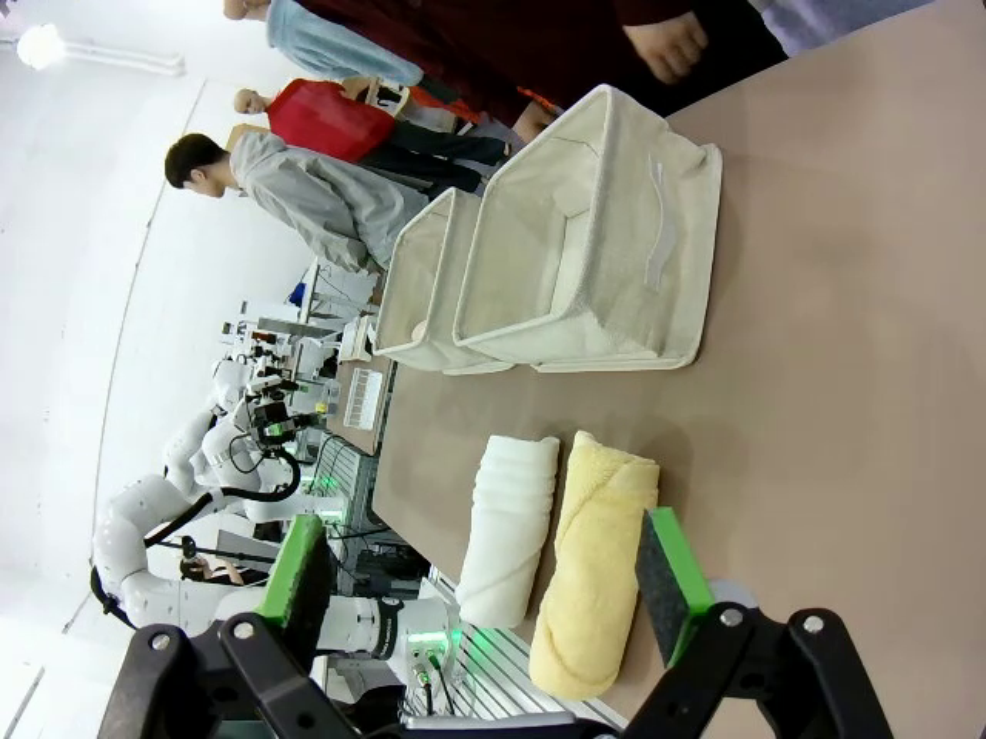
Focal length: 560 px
For the white towel, the width is 82 mm.
Measured end to end, the white towel is approximately 204 mm.
